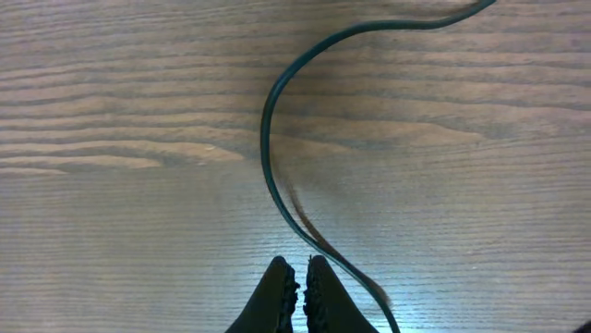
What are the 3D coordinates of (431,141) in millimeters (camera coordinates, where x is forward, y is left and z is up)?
(197, -88, 17)

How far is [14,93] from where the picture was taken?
0.224 meters

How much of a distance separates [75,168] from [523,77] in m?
0.317

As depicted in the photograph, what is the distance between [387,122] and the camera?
0.654 feet

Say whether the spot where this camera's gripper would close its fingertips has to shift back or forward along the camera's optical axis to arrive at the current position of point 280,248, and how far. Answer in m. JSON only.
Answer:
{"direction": "forward", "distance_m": 0.110}

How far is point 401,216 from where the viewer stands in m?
0.198

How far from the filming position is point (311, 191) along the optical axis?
203mm

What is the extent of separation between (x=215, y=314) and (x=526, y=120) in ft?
0.803

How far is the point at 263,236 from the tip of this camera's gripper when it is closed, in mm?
114

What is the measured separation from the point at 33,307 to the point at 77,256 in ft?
0.169

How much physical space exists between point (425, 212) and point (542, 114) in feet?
0.319

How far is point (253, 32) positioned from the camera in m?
0.208

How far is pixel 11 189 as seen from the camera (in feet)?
0.734

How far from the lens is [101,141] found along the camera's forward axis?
217 mm

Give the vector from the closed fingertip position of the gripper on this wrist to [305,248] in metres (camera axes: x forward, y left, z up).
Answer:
(0.108, -0.006, -0.021)

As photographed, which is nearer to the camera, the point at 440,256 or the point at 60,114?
the point at 440,256

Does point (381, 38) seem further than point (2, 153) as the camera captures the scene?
No

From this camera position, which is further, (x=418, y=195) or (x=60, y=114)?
(x=60, y=114)

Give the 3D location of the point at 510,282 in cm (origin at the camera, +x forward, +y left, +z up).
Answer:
(19.1, -13.7, -7.4)

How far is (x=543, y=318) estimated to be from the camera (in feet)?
0.621

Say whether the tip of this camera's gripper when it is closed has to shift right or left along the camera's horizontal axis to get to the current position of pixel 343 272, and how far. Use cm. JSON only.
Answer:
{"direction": "right", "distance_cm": 3.2}

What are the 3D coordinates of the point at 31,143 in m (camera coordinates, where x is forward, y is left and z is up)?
(0.222, 0.199, 0.017)

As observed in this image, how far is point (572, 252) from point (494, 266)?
0.157 ft

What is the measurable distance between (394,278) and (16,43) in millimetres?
325

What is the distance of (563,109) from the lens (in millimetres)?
189
